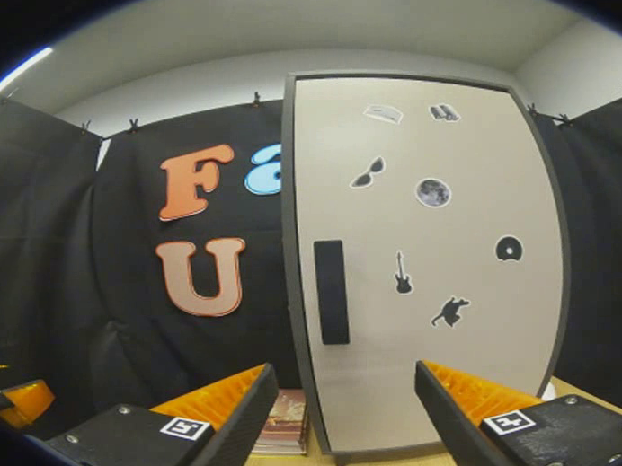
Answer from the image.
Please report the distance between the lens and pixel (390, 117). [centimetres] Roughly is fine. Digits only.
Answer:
34
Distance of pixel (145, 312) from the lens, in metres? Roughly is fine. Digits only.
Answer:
0.77
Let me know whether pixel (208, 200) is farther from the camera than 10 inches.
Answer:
yes
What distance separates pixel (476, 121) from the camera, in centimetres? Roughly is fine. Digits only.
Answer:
31
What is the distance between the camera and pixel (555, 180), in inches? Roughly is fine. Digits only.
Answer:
11
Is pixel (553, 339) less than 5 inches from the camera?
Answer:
no
